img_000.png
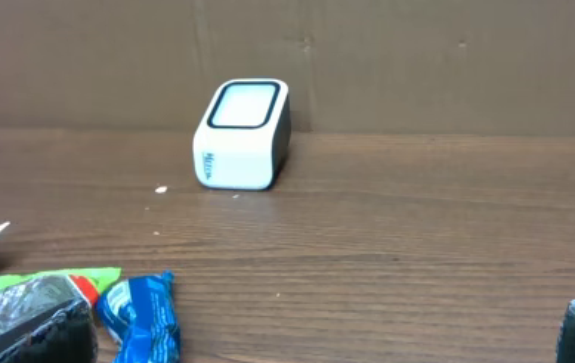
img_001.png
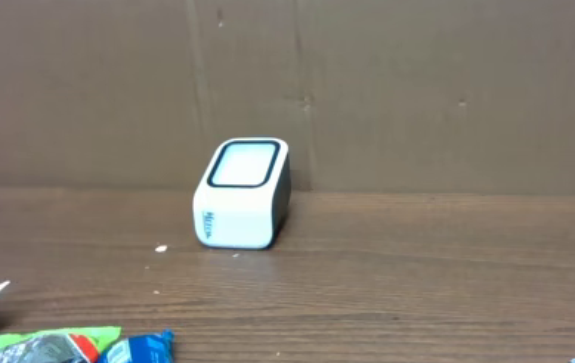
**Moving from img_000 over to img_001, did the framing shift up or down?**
up

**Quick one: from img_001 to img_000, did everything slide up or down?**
up

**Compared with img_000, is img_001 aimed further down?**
no

